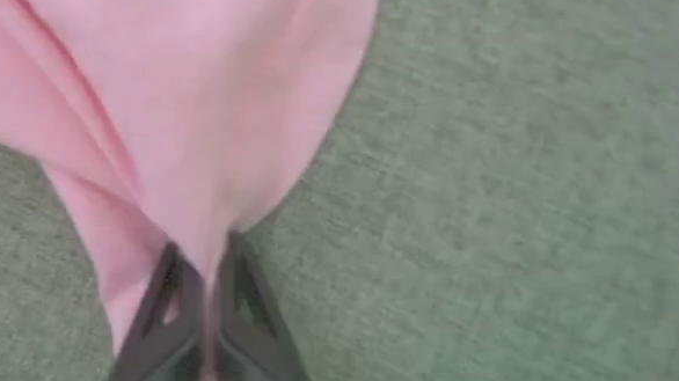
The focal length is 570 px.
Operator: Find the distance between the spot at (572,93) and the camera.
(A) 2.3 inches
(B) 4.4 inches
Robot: B
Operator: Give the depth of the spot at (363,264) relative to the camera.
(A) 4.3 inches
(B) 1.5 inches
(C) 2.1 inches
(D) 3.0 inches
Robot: A
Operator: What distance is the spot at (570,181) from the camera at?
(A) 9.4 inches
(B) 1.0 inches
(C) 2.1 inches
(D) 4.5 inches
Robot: D
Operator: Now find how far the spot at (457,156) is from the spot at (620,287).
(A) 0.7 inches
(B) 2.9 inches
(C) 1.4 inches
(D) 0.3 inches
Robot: C
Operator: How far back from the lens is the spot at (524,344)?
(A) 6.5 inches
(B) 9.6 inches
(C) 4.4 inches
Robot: C
